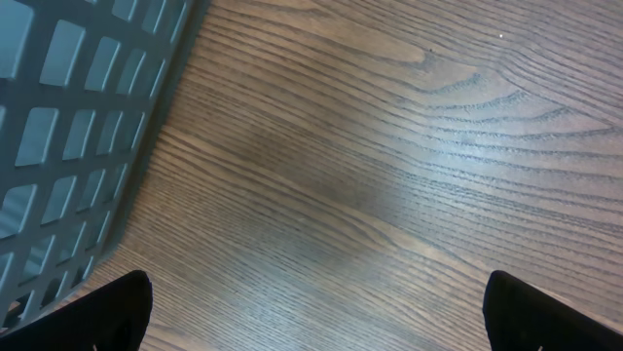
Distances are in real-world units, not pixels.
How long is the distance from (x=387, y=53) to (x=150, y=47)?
15.6 centimetres

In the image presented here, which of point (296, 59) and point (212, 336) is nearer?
point (296, 59)

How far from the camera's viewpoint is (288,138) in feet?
0.785

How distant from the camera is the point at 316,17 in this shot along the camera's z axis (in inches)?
8.90

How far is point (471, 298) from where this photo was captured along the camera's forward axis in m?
0.236

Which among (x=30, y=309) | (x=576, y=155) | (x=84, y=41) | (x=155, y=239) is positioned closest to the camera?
(x=84, y=41)

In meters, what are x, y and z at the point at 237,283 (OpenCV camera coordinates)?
(-0.063, 0.088, 0.260)

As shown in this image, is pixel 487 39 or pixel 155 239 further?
pixel 155 239

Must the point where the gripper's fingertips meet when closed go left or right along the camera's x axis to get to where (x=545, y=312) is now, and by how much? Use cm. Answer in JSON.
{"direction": "right", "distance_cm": 4.9}

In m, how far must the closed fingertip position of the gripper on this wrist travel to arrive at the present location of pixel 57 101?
0.140

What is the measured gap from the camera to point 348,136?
233mm

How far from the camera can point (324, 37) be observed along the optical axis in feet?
0.745

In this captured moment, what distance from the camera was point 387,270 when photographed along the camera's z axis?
24.2cm

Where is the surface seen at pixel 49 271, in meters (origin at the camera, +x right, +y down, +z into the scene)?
(-0.162, 0.058, 0.192)

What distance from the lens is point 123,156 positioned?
21.7cm

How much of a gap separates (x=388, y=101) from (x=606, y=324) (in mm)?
223

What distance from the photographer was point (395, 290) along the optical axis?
24.3 centimetres

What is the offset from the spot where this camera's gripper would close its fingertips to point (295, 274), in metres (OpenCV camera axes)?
(-0.013, 0.044, 0.157)

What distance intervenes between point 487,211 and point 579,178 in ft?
0.210

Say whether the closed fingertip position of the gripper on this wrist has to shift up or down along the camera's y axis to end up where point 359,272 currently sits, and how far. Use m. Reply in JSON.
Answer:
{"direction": "down", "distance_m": 0.040}

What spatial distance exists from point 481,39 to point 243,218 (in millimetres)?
216

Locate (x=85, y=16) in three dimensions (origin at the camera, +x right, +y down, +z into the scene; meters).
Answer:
(-0.097, -0.068, 0.133)

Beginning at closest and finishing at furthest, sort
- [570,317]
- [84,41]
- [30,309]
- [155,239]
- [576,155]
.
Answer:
[570,317], [84,41], [30,309], [576,155], [155,239]

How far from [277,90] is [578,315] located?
0.212 meters

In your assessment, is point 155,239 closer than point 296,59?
No

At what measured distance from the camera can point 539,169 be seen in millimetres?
219

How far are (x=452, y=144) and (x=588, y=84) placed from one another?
0.310 feet
